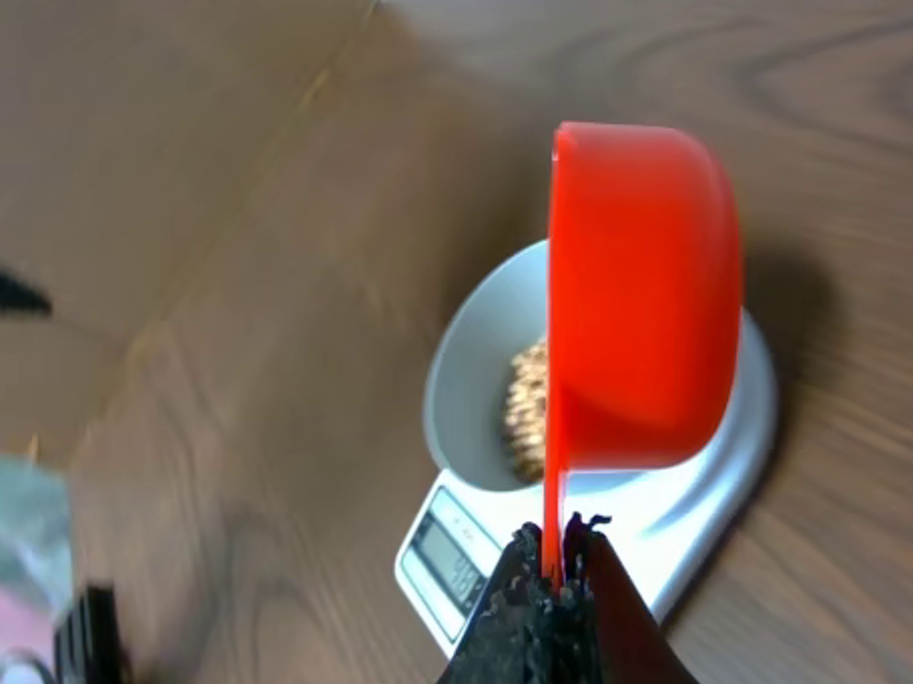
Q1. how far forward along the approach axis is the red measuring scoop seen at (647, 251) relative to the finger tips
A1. Estimated 2.5 cm.

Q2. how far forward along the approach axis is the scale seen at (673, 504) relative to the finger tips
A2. Estimated 14.0 cm.

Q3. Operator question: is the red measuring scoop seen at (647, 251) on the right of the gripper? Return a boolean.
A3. true

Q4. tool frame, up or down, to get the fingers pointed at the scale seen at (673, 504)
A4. In the gripper's own frame, pointing straight at the scale seen at (673, 504) requires the gripper to move down.

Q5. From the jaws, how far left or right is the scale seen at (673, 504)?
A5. That's 5.2 cm to the right.

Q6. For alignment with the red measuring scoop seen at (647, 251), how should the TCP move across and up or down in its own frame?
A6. It's 1.6 cm to the right and 4.5 cm up in the gripper's frame.

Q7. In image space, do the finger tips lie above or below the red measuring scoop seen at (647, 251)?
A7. The finger tips appear below the red measuring scoop seen at (647, 251) in the 2D image.

